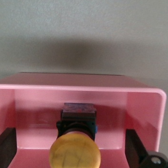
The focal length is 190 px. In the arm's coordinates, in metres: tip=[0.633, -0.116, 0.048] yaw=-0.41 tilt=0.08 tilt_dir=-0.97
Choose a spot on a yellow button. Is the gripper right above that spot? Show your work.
Yellow button: pixel (75, 157)
Where the gripper would land: (72, 133)
Offset right in the image: about 0.002 m
Offset up in the image: about -0.001 m
Image right, in the arm's axes = (cos(yaw), sin(yaw)) = (cos(-0.41), sin(-0.41)) = (0.917, -0.399)
Image up, in the arm's axes = (-sin(yaw), cos(yaw)) = (0.399, 0.917)
Move = offset right * image right + offset up * image up = 0.002 * (0.917, -0.399) + (-0.001) * (0.399, 0.917) = (0.001, -0.002) m
Target = tip + move = (0.633, -0.116) + (0.001, -0.002) = (0.634, -0.118) m
Distance to move = sqrt(0.001^2 + (-0.002)^2) = 0.002 m
Lined up (within 0.02 m)? 0.002 < 0.02, so yes
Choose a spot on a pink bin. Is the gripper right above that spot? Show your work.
Pink bin: pixel (160, 113)
Where the gripper would land: (72, 133)
Offset right in the image: about 0.071 m
Offset up in the image: about 0.023 m
Image right, in the arm's axes = (cos(yaw), sin(yaw)) = (cos(-0.41), sin(-0.41)) = (0.917, -0.399)
Image up, in the arm's axes = (-sin(yaw), cos(yaw)) = (0.399, 0.917)
Move = offset right * image right + offset up * image up = 0.071 * (0.917, -0.399) + 0.023 * (0.399, 0.917) = (0.074, -0.007) m
Target = tip + move = (0.633, -0.116) + (0.074, -0.007) = (0.707, -0.123) m
Distance to move = sqrt(0.074^2 + (-0.007)^2) = 0.074 m
Lined up (within 0.02 m)? 0.074 >= 0.02, so no
